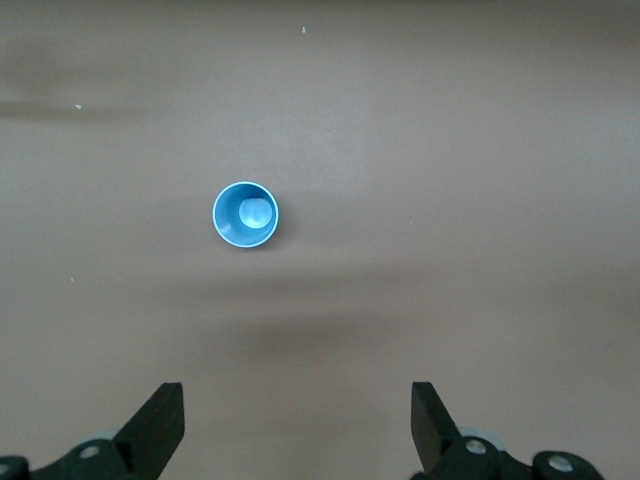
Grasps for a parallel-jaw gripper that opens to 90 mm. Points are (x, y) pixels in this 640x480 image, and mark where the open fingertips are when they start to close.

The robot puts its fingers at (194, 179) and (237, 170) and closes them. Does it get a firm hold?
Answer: No

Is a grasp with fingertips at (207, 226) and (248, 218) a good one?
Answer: Yes

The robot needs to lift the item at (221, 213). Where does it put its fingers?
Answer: [[212, 201], [277, 192]]

